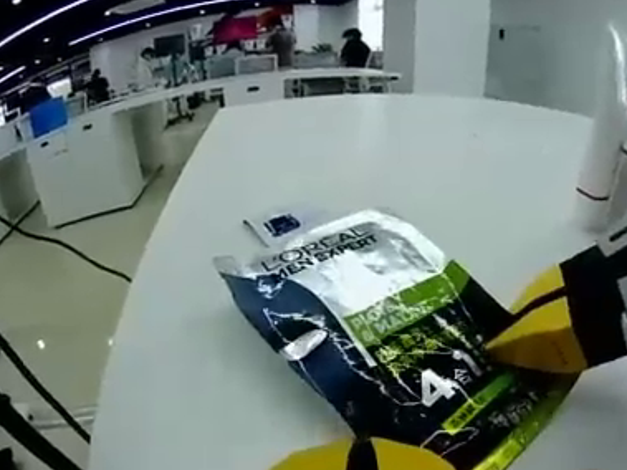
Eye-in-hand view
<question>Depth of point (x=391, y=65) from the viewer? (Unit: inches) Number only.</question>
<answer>112.4</answer>
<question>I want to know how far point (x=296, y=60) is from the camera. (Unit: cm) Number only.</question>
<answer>337.7</answer>
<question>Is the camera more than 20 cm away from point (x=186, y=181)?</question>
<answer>Yes.</answer>
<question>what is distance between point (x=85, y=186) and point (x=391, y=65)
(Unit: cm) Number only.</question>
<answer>268.7</answer>
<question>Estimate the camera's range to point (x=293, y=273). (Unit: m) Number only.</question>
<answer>0.166</answer>
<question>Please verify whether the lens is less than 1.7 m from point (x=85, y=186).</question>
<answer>No.</answer>
